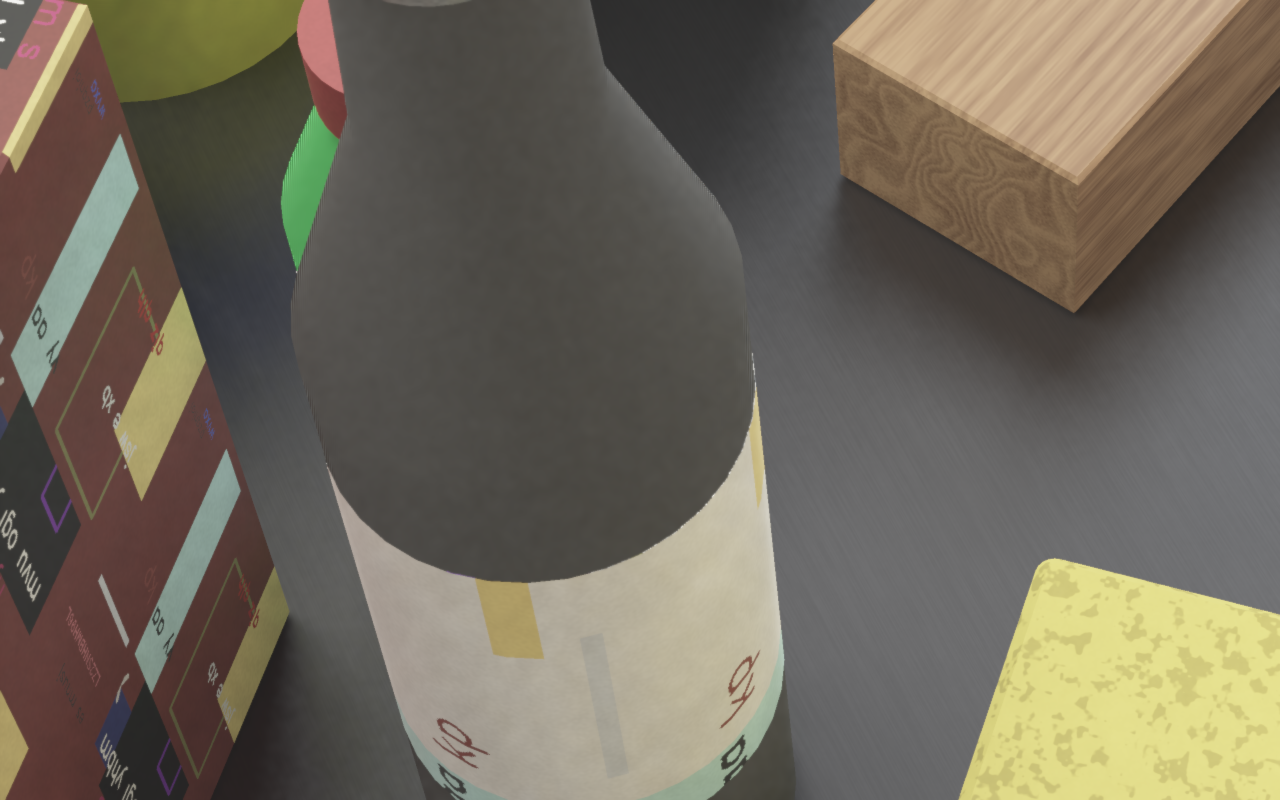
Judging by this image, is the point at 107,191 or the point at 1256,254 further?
the point at 1256,254

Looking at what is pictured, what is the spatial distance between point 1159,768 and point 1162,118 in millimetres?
131

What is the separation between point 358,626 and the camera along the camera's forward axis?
1.935ft

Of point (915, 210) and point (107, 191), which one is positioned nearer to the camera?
point (107, 191)

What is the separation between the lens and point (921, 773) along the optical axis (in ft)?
1.854

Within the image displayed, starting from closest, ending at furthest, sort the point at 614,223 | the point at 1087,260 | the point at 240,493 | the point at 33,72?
1. the point at 614,223
2. the point at 33,72
3. the point at 240,493
4. the point at 1087,260

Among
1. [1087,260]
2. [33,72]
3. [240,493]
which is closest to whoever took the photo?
[33,72]

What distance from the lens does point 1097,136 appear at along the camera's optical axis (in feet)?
1.922

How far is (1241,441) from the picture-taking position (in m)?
0.595

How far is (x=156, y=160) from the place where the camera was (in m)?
0.650

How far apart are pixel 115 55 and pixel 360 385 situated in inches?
8.97

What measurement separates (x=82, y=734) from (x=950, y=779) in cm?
14.3

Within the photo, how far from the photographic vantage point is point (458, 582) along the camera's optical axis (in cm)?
46.0

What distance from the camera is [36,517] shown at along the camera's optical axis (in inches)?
18.87

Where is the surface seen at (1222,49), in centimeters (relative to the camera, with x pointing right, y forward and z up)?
(10.1, 60.3, 6.1)

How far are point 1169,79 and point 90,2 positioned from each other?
19.7 centimetres

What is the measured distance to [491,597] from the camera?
18.16 inches

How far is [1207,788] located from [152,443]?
0.165 metres

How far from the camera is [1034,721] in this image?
524mm

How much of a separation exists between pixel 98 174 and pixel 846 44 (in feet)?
0.559

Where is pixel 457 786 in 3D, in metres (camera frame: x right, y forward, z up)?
(-0.027, 0.519, -0.058)

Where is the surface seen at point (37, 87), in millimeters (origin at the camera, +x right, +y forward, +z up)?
(-79, 452, 41)
